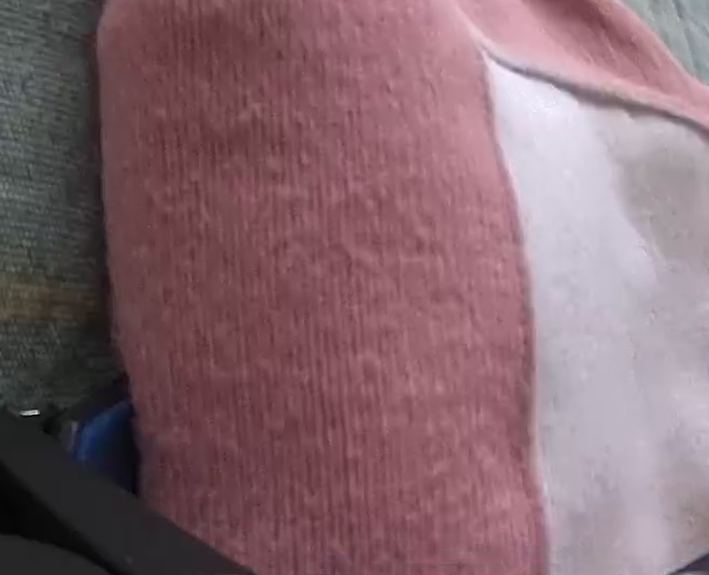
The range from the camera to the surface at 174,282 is 11.2 centimeters.
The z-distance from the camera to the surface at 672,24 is 42.5 centimeters.
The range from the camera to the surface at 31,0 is 12.2 centimeters.
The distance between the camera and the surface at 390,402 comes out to 11.3 centimeters.
